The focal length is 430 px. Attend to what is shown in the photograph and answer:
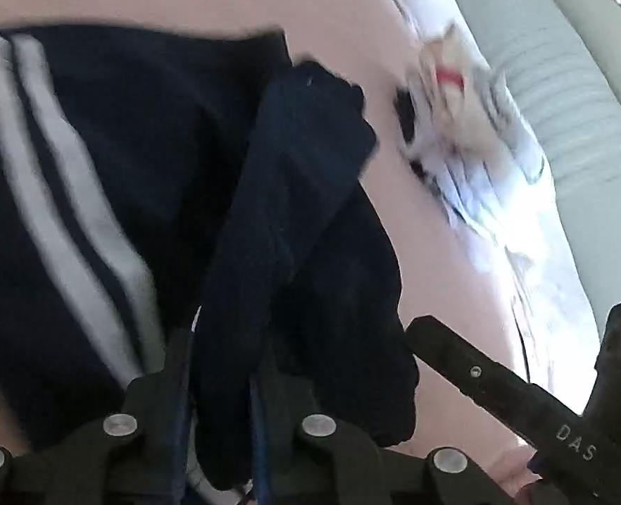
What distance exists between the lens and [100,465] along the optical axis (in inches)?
2.46

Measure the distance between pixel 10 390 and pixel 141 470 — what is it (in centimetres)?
7.0

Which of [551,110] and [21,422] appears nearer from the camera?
[21,422]

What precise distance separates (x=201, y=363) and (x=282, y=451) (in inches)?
1.41

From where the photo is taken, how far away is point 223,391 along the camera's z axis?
0.329 feet

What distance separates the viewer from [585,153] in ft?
3.149

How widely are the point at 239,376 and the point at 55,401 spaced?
62 millimetres

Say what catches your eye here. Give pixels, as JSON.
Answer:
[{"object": "navy garment", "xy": [82, 184]}]

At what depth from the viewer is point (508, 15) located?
112.3 centimetres

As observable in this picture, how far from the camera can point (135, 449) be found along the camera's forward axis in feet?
0.234

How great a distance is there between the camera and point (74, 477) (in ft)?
0.190

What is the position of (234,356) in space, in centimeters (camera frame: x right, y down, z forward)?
(-1.8, 2.5, 10.2)

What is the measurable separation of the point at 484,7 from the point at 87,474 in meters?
1.510

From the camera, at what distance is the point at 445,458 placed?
7.5 centimetres

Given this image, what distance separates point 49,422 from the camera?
108 millimetres

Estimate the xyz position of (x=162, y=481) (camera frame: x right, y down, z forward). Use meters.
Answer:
(-0.024, 0.041, 0.065)
